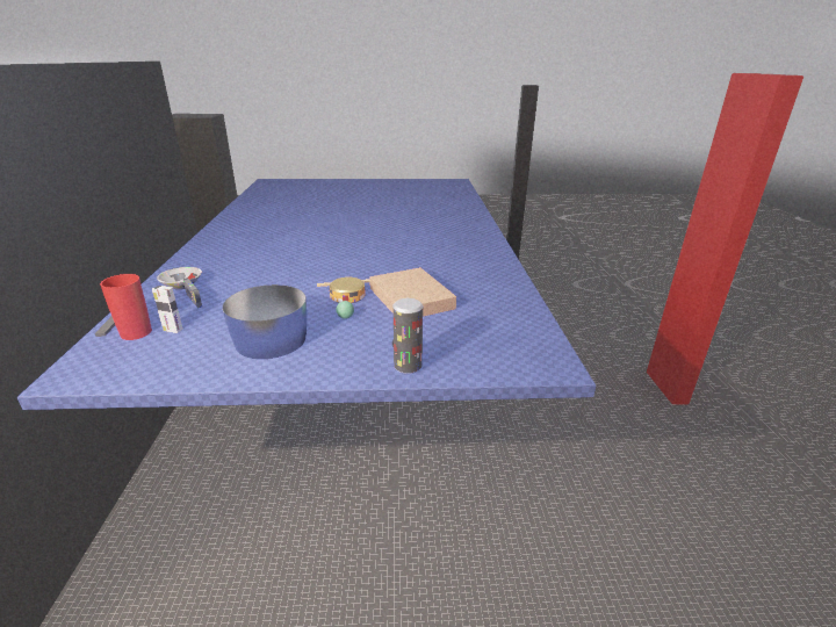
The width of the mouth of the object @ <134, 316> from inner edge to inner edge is 6.4 cm.
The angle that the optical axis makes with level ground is 28°.
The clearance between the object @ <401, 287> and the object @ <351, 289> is 2.3 cm.
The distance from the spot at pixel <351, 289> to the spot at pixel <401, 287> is 11.7 cm.
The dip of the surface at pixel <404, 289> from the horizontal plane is 0°.
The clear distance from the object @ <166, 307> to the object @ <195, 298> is 9.0 cm.
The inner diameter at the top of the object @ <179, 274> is 9.5 cm.
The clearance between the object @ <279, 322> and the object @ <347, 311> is 7.7 cm.
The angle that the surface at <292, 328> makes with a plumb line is 4°.
